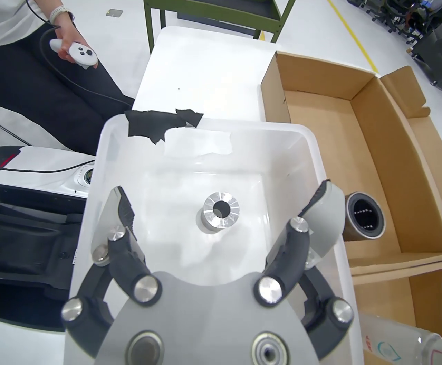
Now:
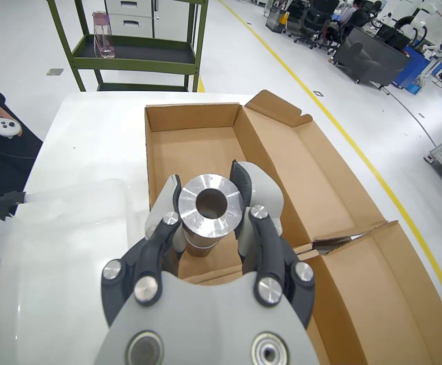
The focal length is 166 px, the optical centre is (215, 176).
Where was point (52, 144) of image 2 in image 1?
[155, 79]
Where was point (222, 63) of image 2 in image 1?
[290, 27]
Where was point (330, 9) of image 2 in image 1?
out of view
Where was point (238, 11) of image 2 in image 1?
out of view
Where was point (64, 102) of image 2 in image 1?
[162, 34]
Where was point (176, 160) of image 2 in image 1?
hidden
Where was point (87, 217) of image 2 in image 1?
[204, 170]
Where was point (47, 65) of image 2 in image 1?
[107, 4]
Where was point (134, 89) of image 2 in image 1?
hidden
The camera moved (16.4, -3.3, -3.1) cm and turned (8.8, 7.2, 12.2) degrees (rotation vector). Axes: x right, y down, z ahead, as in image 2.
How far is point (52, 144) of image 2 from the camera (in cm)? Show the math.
In image 1: (155, 79)
Lens distortion: too large to triangulate
Estimated depth ≈ 32.6 cm
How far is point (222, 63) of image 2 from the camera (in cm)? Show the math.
In image 1: (290, 27)
Lens distortion: too large to triangulate
Estimated depth ≈ 191.9 cm
